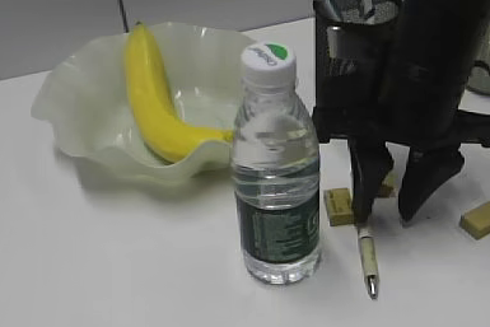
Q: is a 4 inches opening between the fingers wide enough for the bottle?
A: yep
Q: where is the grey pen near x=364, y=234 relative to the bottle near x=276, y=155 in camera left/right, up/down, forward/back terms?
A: 2.3 inches to the right / 1.7 inches down / 4.6 inches forward
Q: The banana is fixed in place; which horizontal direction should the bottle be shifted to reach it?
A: left
